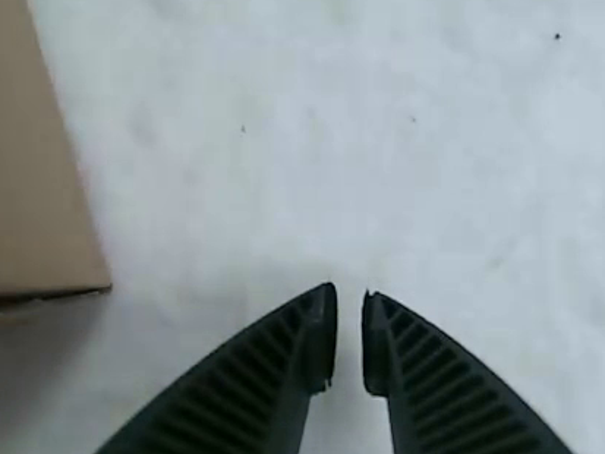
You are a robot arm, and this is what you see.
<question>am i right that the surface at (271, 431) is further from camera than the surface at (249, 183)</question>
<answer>No</answer>
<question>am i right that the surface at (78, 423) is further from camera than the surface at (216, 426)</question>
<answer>Yes</answer>
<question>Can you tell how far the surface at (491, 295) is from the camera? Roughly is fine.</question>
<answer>16cm</answer>
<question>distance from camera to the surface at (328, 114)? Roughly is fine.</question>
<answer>17cm</answer>
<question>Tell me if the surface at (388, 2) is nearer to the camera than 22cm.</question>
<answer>Yes</answer>
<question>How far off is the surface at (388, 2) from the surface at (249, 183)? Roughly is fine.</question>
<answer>6cm</answer>
